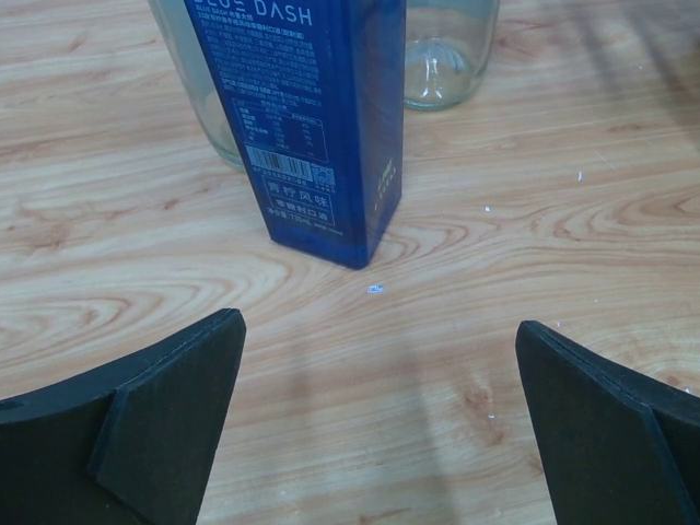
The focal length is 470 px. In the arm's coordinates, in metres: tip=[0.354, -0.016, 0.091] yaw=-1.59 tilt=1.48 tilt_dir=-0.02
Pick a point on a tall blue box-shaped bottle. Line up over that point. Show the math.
Tall blue box-shaped bottle: pixel (304, 55)
Where the gripper would land: (389, 408)
Error right in the image ≈ -0.023 m
Error up in the image ≈ 0.072 m
Image right, in the arm's axes = (cos(yaw), sin(yaw)) = (cos(-1.59), sin(-1.59)) = (-0.019, -1.000)
Image up, in the arm's axes = (-sin(yaw), cos(yaw)) = (1.000, -0.019)
Move = error right × image right + error up × image up = -0.023 × (-0.019, -1.000) + 0.072 × (1.000, -0.019) = (0.072, 0.022) m
Target = tip + move = (0.354, -0.016) + (0.072, 0.022) = (0.426, 0.006) m
Length of the move = √(0.072² + 0.022²) = 0.075 m
Lined up before moving (within 0.02 m)? 0.075 ≥ 0.02, so no
